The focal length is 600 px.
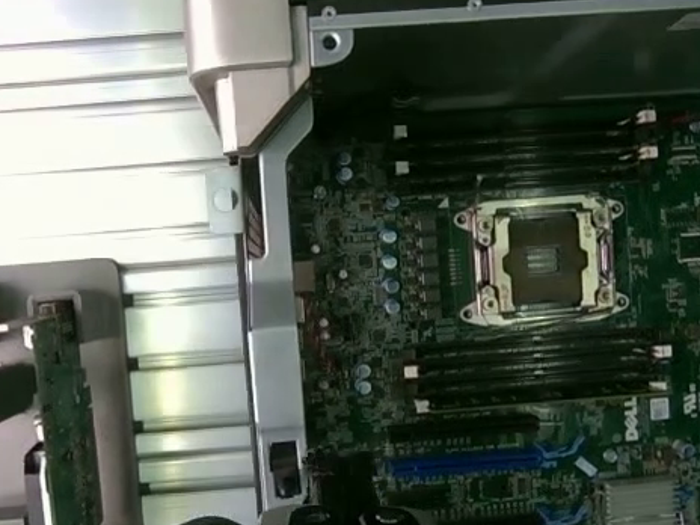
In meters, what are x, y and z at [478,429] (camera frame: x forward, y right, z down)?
(0.352, 0.076, 0.099)

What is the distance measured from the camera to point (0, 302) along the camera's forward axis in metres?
0.345

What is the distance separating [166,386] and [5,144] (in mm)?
180

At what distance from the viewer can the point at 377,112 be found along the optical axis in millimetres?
345

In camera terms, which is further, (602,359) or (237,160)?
(602,359)

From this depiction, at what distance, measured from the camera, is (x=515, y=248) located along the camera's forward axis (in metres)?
0.358

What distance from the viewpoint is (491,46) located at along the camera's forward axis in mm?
248

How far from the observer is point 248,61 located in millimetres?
202

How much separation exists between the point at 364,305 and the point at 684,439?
0.694 feet

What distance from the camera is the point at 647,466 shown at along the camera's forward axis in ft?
1.194

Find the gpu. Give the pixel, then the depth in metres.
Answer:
(64, 438), 0.288 metres

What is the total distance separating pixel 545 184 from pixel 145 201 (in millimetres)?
240

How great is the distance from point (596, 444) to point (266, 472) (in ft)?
0.802

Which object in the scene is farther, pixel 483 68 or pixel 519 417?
pixel 519 417

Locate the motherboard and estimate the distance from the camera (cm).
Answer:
(489, 386), 35.4 cm

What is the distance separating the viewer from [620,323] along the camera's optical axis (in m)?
0.365

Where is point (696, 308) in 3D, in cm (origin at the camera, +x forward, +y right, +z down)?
(37.0, 20.8, 2.8)

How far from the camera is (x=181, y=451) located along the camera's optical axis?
14.02 inches

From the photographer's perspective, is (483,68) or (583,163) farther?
(583,163)
